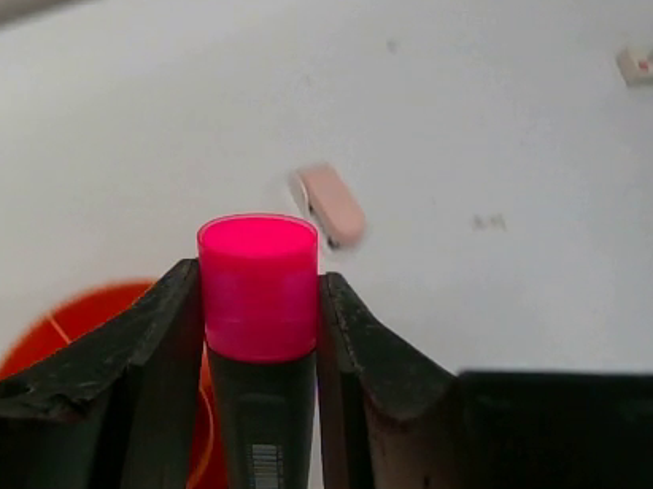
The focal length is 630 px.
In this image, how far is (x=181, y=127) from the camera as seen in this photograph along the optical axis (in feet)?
1.47

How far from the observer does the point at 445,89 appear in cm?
50.5

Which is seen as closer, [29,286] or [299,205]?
[29,286]

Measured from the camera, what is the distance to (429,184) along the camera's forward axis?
1.532ft

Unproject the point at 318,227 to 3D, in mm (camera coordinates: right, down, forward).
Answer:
(-6, -12, 430)

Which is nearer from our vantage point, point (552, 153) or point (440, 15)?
point (552, 153)

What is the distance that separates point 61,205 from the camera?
1.338ft

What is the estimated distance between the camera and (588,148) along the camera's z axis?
0.51m

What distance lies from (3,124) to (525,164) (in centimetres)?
38.8

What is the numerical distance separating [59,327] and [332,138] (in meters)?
0.25

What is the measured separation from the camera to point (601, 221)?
481mm

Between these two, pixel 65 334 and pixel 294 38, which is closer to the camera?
pixel 65 334

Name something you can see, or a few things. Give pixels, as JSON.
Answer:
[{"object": "pink highlighter", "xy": [261, 407]}]

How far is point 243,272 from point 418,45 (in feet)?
1.44

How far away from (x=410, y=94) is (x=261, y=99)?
120 mm

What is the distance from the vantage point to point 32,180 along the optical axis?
0.41 meters

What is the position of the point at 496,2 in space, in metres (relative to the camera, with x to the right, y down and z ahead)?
(0.151, -0.216, 0.554)

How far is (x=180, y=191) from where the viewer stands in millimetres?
428
